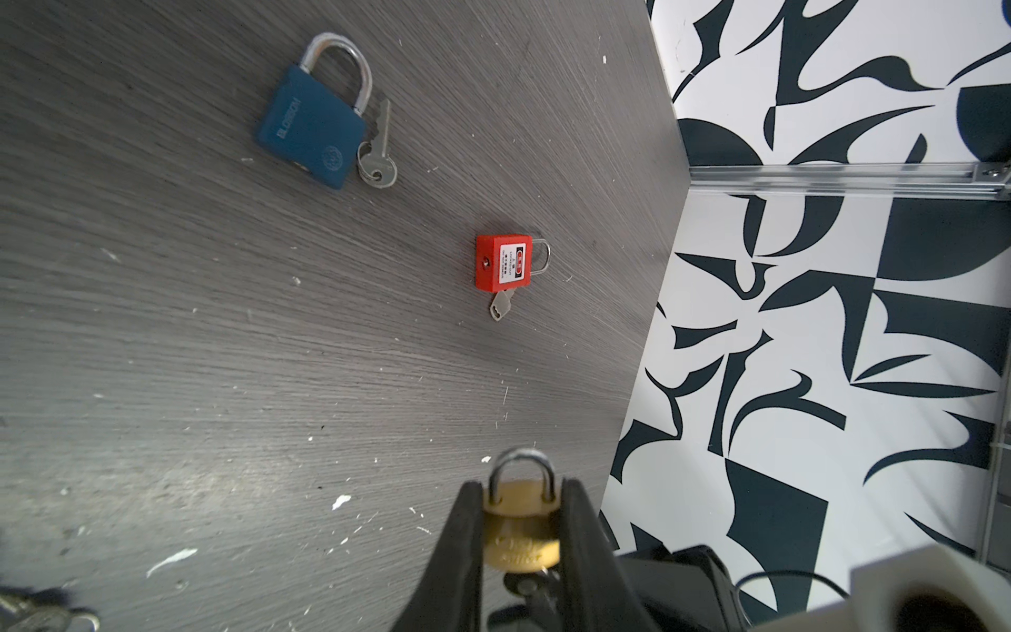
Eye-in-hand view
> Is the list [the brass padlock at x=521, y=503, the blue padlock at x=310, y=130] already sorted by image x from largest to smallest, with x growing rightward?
yes
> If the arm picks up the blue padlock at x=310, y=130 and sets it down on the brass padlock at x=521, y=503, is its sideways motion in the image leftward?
no
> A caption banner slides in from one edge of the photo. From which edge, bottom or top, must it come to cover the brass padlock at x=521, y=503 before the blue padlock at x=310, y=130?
bottom
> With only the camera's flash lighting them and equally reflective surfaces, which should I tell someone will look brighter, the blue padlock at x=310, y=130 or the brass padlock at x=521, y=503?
the brass padlock
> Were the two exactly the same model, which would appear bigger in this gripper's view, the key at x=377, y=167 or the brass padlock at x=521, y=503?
the brass padlock
